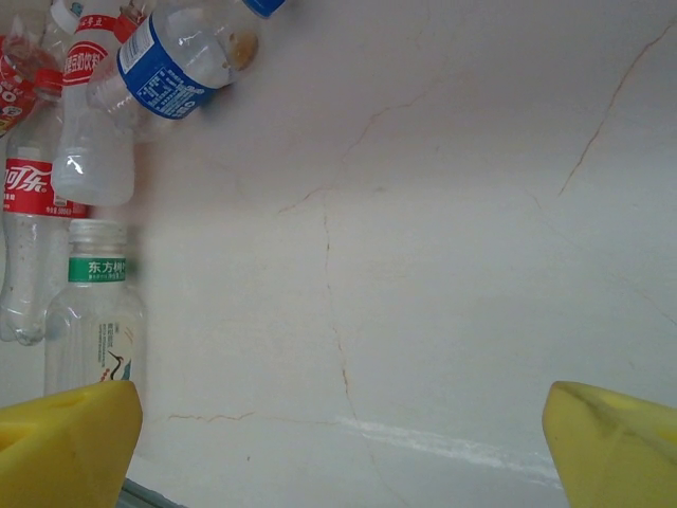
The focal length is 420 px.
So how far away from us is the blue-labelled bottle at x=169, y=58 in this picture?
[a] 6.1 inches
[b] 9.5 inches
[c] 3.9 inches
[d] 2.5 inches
[b] 9.5 inches
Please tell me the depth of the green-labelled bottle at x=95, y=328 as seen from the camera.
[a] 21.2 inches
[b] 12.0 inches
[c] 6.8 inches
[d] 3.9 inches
[b] 12.0 inches
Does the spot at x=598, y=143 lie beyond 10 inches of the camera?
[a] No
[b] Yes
[a] No
